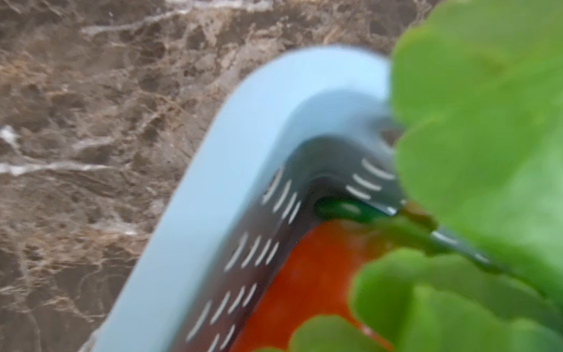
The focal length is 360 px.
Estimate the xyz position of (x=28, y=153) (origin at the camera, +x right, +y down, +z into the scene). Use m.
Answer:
(-0.109, -0.009, 0.152)

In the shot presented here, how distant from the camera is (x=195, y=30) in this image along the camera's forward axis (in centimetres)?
15.5

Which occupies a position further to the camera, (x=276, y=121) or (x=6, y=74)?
(x=6, y=74)

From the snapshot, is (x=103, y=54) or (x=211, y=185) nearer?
(x=211, y=185)

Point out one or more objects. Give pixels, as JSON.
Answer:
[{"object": "red-orange pepper", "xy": [295, 287]}]

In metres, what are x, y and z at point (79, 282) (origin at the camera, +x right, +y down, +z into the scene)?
(-0.083, 0.041, 0.141)

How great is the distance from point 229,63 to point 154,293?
0.114 m

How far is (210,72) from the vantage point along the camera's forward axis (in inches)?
5.98

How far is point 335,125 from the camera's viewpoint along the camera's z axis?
0.072 m

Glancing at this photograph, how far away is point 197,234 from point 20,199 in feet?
0.439

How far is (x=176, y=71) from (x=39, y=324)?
0.113 meters

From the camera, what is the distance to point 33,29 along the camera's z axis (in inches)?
6.33

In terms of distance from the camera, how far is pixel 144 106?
15.1 cm

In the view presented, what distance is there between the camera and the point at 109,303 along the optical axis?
0.139 m

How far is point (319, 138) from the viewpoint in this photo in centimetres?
7.6

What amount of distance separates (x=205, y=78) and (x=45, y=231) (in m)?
0.090

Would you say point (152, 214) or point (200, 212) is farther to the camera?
point (152, 214)

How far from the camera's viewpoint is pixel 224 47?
15.3cm
